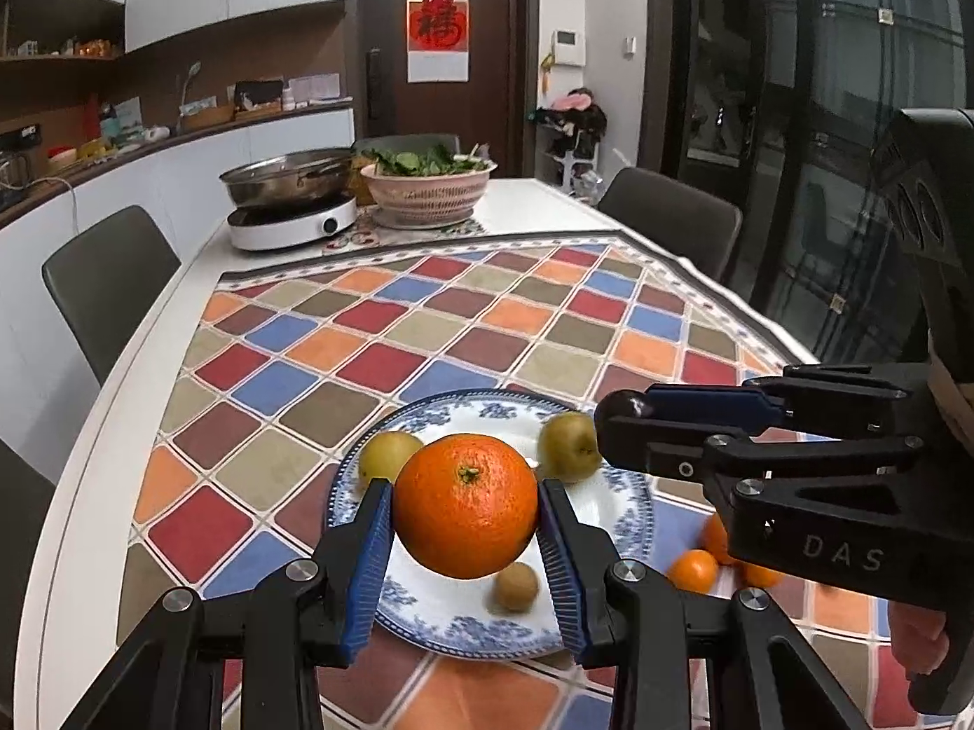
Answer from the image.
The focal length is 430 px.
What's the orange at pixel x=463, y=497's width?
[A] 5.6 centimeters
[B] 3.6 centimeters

B

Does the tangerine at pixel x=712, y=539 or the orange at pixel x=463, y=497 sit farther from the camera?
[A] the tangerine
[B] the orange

A

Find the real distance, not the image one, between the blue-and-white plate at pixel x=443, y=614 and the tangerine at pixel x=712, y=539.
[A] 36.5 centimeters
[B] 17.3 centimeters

B

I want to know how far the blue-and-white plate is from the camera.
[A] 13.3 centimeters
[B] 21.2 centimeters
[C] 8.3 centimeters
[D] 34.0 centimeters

B

